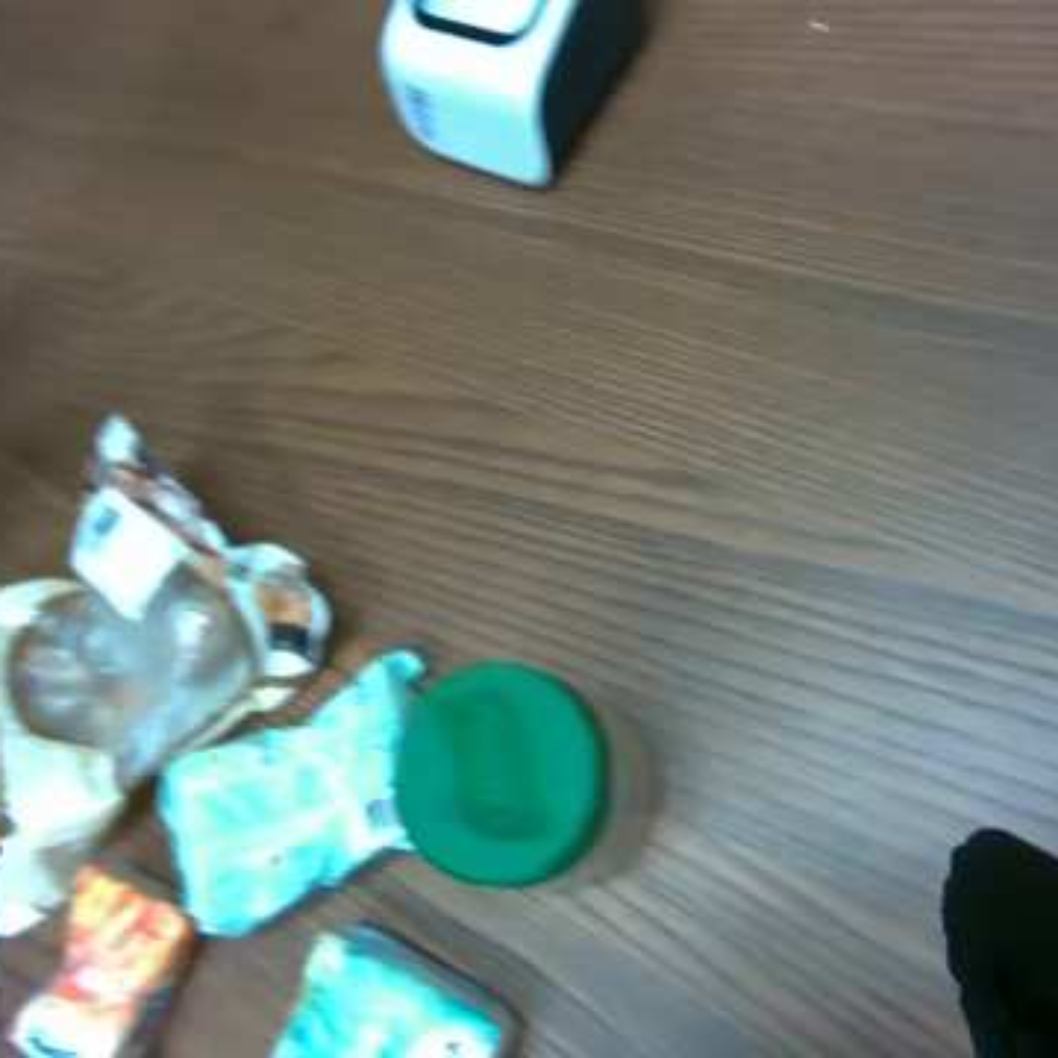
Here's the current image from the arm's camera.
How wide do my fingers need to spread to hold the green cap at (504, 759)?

6.5cm.

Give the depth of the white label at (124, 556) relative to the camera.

40.5cm.

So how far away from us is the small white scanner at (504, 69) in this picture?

40.3cm.

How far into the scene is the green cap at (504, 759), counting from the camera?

28.3cm.

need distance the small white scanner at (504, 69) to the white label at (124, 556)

26.3cm.

